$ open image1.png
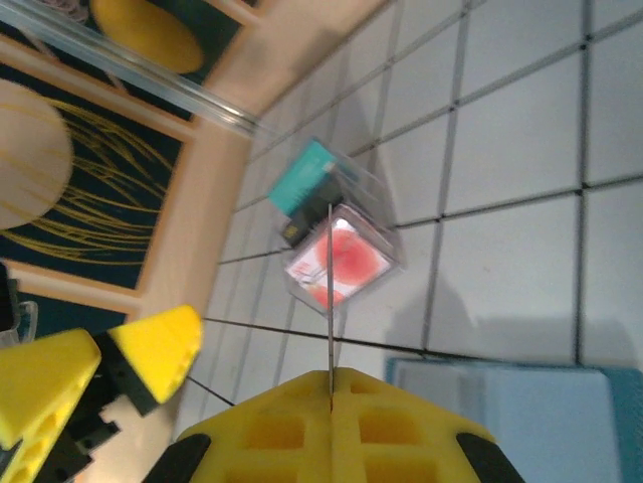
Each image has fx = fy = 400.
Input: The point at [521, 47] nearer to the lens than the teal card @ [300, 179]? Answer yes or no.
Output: Yes.
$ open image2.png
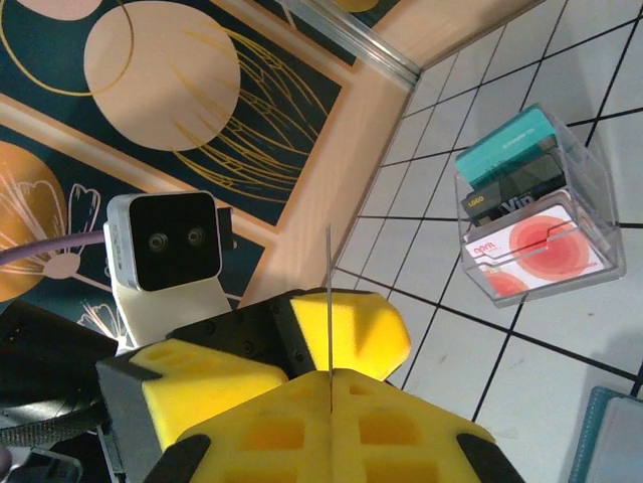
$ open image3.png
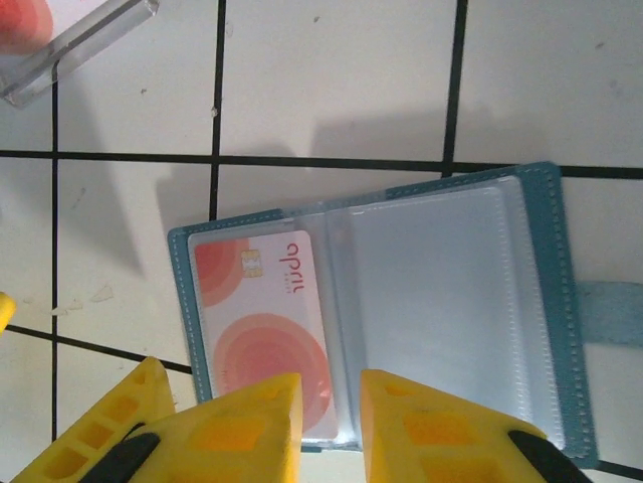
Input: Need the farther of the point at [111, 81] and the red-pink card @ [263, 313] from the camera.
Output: point at [111, 81]
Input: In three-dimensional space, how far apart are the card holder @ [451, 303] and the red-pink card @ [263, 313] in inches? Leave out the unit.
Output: 2.9
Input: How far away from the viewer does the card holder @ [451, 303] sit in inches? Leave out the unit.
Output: 5.6
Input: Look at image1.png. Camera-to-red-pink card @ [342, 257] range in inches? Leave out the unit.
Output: 13.0
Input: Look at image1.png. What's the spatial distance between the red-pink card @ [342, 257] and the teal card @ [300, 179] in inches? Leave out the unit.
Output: 3.6
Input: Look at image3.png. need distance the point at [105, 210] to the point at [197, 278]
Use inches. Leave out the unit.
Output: 2.7
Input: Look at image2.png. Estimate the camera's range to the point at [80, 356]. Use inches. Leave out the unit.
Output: 8.1
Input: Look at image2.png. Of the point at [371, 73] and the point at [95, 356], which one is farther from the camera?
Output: point at [371, 73]
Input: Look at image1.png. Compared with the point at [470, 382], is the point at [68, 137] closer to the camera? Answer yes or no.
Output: No.
